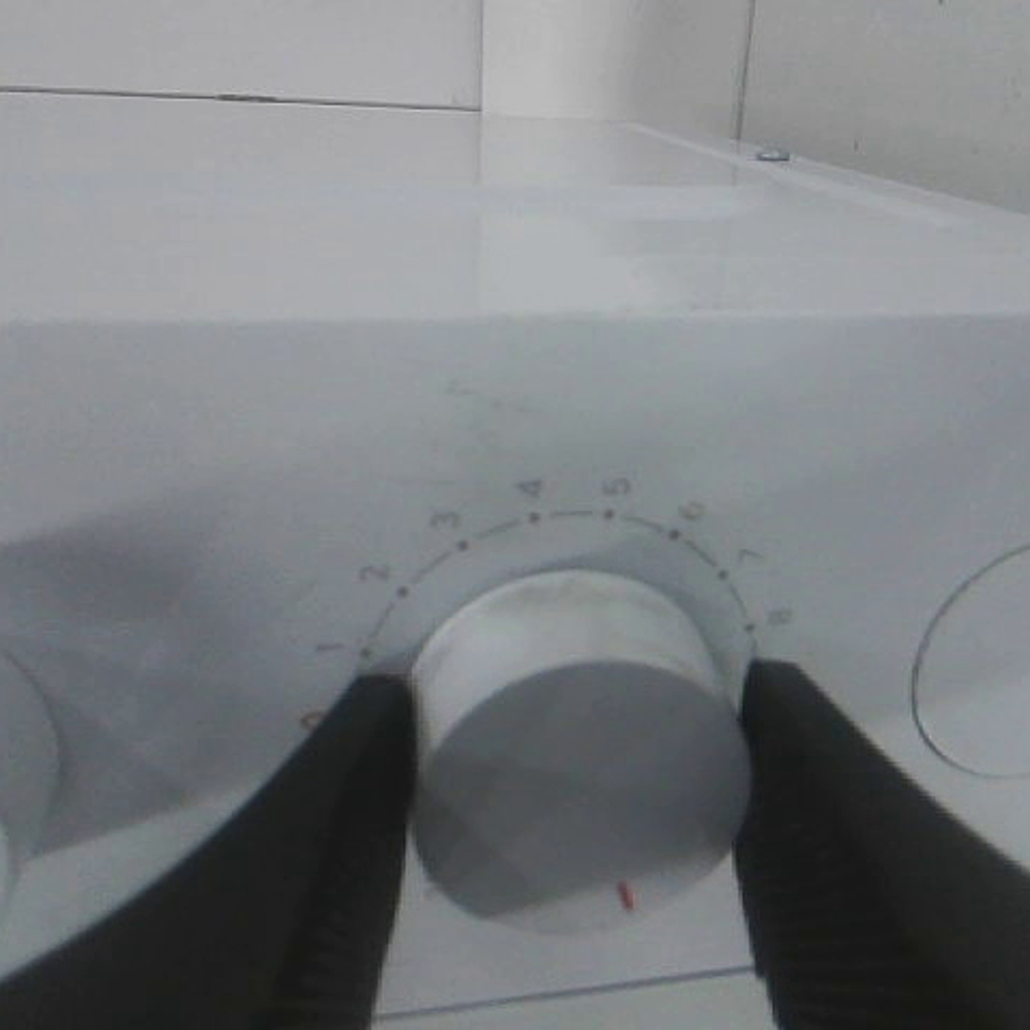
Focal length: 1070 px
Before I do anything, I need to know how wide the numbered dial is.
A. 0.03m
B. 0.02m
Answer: A
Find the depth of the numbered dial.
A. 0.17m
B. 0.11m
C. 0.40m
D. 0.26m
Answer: B
